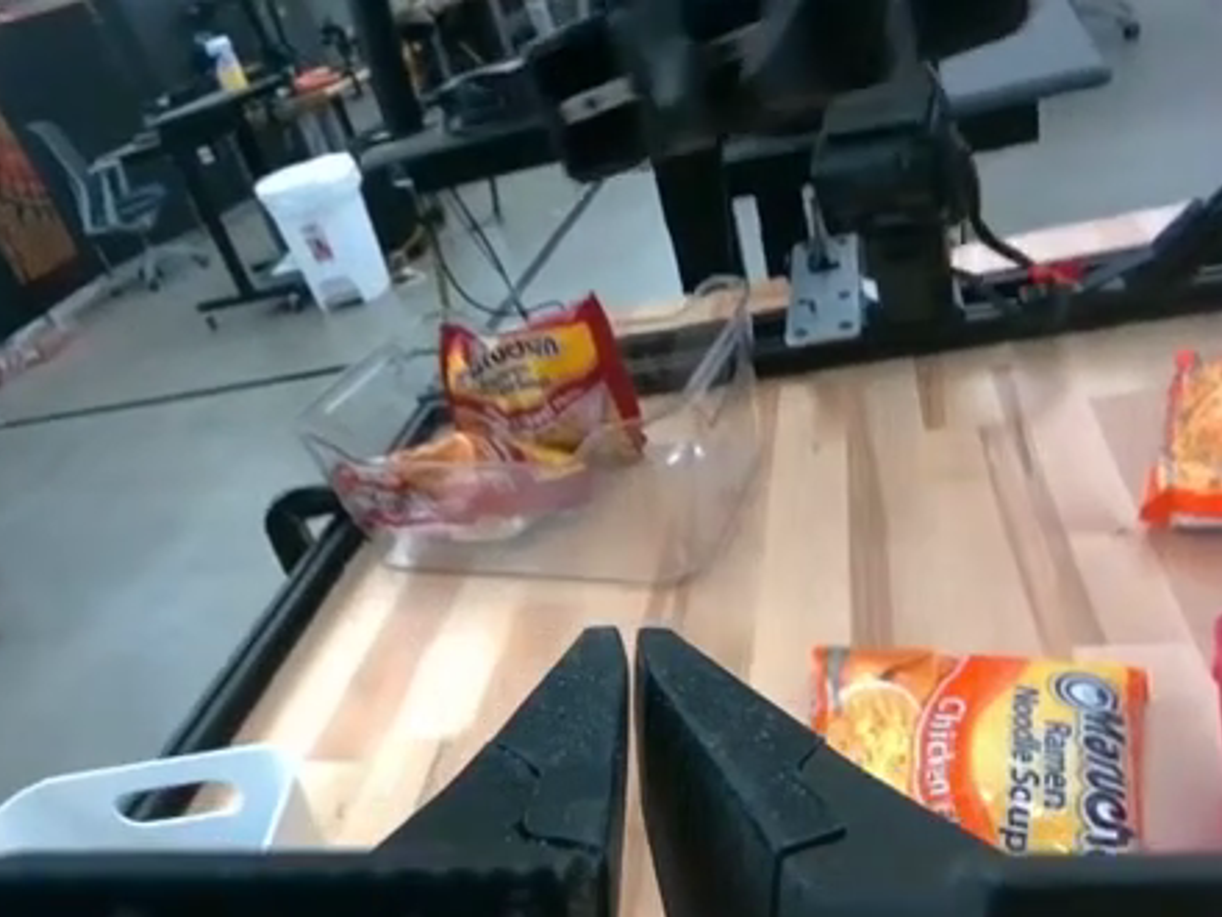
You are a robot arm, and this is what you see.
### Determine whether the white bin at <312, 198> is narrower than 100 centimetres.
yes

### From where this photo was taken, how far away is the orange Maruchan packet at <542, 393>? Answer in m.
0.541 metres

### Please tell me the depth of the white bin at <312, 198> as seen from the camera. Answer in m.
3.993 metres

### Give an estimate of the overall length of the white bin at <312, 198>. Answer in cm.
64.5 centimetres

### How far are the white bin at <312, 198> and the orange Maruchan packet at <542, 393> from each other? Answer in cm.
383.6 centimetres

